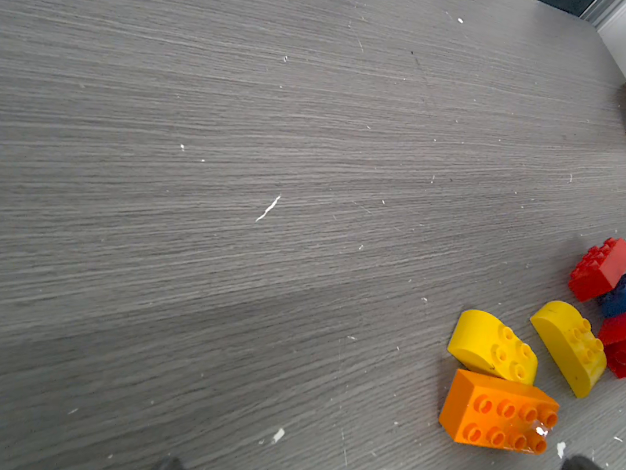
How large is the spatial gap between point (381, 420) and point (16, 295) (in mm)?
172

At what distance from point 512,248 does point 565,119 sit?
246 millimetres

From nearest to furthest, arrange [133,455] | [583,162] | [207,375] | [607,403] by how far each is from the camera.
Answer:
[133,455], [207,375], [607,403], [583,162]

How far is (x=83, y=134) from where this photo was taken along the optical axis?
0.716 feet

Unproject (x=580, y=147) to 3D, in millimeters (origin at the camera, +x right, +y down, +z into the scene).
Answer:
(319, -98, 430)

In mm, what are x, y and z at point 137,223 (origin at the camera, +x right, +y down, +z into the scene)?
(-84, -5, 205)

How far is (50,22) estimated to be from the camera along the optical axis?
0.797 ft

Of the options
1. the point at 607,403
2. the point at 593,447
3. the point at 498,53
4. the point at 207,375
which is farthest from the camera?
the point at 498,53

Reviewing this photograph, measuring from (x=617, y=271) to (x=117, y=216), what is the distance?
35.7cm

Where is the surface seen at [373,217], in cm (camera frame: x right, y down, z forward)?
(4.3, -1.1, 26.3)

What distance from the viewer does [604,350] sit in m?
0.280

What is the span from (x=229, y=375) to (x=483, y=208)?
9.27 inches

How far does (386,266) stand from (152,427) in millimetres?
151

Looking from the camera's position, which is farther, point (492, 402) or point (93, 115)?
point (93, 115)

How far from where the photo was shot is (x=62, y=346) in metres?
0.171

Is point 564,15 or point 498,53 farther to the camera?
point 564,15

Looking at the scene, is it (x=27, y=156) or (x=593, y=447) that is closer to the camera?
(x=27, y=156)

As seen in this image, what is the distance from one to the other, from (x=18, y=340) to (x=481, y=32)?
0.505 meters

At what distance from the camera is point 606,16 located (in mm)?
670

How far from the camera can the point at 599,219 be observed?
0.378m

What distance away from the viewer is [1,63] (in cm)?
22.1

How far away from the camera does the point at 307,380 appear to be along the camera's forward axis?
19.7 cm

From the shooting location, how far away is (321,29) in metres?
0.336
